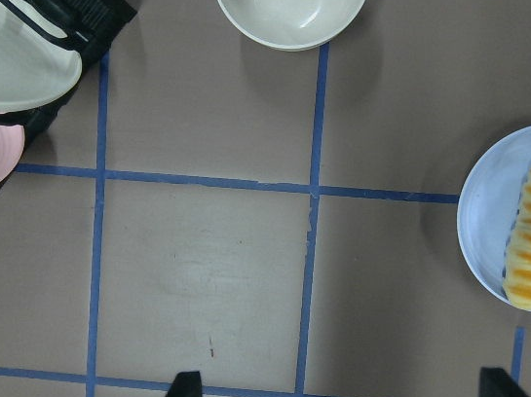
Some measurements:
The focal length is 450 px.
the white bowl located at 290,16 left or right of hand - Left.
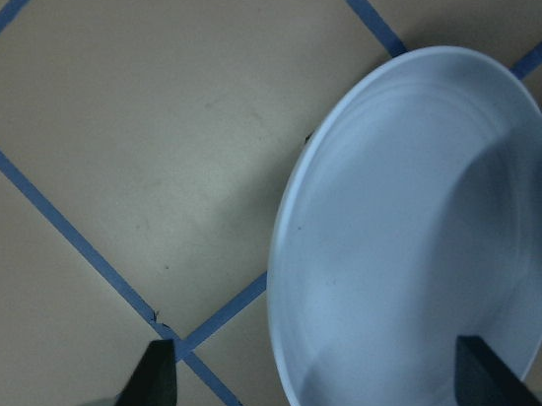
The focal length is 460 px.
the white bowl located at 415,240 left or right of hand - Right.
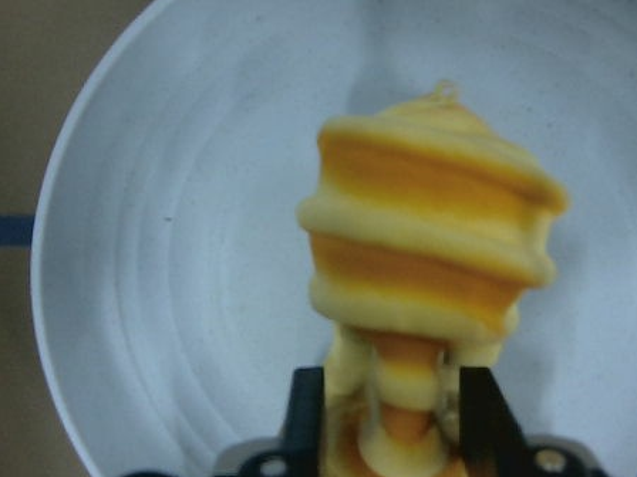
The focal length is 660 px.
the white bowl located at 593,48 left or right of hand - Right.
